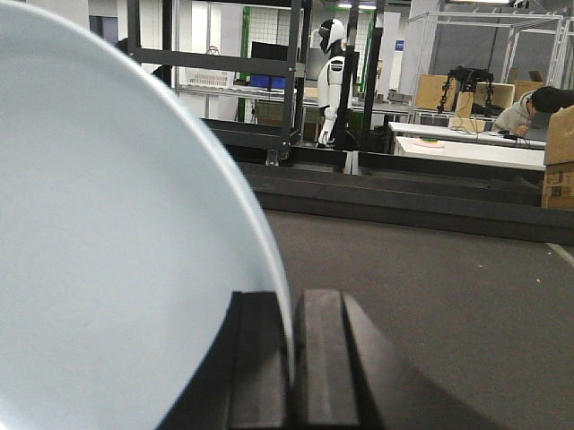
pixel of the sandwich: Can't see any sandwich.
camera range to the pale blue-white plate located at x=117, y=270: 14 centimeters.
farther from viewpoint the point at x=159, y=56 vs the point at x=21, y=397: The point at x=159, y=56.
